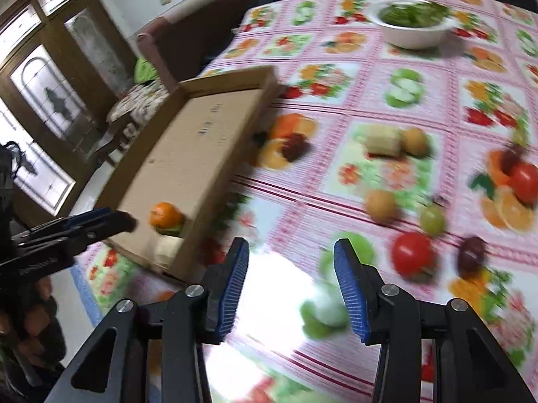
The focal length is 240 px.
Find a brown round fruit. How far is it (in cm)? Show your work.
Position in the image: (380, 204)
Edge pixels: (367, 214), (396, 199)
Size in the image = sqrt((396 - 367)^2 + (214 - 199)^2) = 33 px
True size: about 2.4 cm
Depth = focal length * true size / size in the image = 240 * 2.4 / 33 = 17.5 cm
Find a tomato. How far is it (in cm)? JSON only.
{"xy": [412, 253], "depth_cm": 13.6}
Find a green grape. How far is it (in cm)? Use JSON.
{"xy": [433, 219], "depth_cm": 15.2}
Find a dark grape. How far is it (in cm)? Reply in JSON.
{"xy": [472, 257], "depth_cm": 12.1}
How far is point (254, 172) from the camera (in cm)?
25.7
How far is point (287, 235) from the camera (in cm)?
20.2
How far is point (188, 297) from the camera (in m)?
0.07
